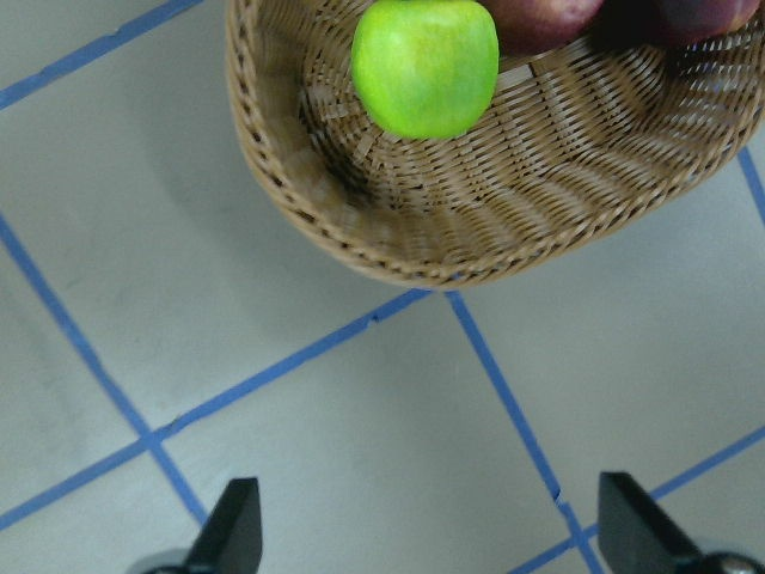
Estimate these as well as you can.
What's the end-effector-frame vertical offset between the gripper's line and the apple @ 423,54?

A correction of 152mm up.

If we only count the gripper's forward direction, how far is the apple @ 423,54 from the fingertips?

The apple @ 423,54 is 109mm ahead.

